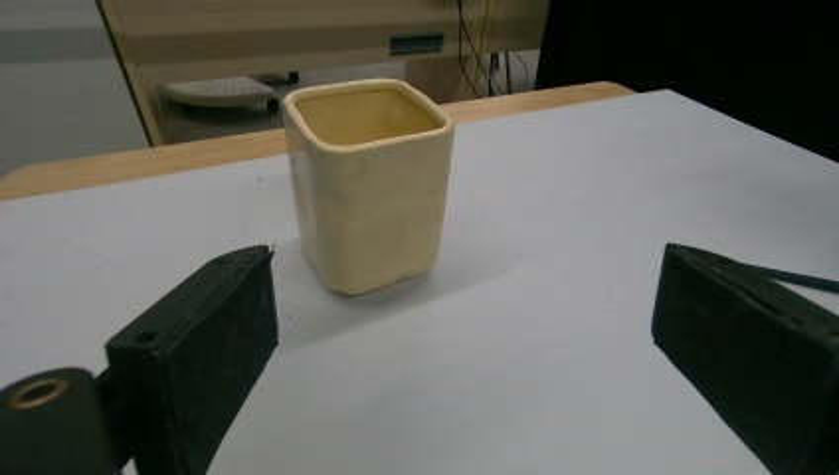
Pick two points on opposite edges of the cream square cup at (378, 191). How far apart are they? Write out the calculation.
Real size ≈ 12.9 cm
Edges: (364, 81), (390, 284)
Size in the image = √((390 - 364)² + (284 - 81)²) = 205 px
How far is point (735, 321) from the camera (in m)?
0.07
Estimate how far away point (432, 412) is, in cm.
22.2
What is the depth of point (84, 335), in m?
0.24
